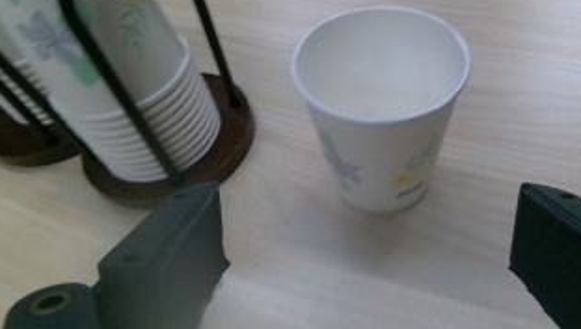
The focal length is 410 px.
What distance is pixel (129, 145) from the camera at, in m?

0.213 metres

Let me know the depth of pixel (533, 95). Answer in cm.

23.8 centimetres

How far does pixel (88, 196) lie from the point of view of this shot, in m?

0.256 metres

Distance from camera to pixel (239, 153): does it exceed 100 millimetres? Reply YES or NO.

YES

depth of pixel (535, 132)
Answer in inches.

8.7 inches

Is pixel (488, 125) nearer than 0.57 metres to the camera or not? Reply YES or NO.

YES

